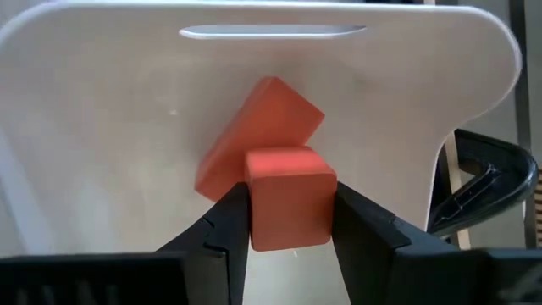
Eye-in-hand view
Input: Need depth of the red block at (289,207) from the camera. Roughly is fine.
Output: 9cm.
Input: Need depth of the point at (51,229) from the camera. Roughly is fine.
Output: 14cm.
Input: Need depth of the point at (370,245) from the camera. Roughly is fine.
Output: 7cm.
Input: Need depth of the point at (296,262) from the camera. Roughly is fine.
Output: 17cm.
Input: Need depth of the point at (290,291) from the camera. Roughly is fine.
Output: 18cm.
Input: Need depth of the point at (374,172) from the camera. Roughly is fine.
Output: 13cm.
